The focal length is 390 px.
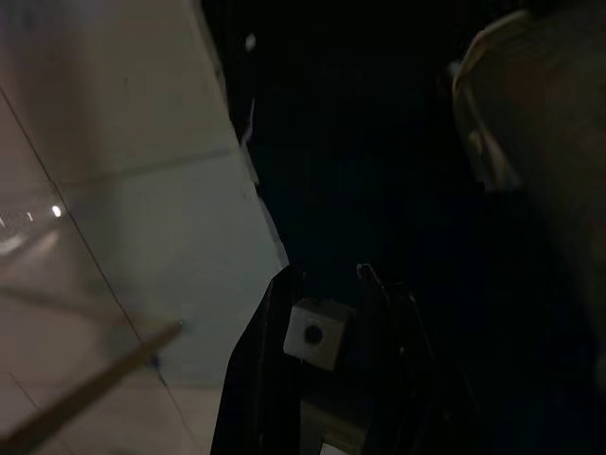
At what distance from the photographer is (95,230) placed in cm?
87.1

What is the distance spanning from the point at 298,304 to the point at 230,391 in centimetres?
2.4

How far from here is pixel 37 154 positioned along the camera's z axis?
0.844 metres

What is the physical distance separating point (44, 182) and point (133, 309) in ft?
1.154

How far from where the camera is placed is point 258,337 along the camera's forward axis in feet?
0.262

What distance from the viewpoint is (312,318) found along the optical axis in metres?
0.084

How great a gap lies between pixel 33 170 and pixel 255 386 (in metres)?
1.002

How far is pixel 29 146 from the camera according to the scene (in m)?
0.840

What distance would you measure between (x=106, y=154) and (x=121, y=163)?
0.038m

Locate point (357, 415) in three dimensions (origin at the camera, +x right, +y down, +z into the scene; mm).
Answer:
(13, 46, 94)

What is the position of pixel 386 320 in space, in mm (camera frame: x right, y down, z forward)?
(18, 21, 84)

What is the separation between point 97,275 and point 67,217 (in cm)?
15.1

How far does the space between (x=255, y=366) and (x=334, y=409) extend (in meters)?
0.030

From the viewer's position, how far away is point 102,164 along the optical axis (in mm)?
811

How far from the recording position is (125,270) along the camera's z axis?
2.917ft

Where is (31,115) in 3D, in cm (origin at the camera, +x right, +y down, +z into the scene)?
(-58.4, -23.7, 81.7)

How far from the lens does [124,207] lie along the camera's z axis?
2.718 feet

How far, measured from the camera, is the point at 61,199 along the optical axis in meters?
0.867
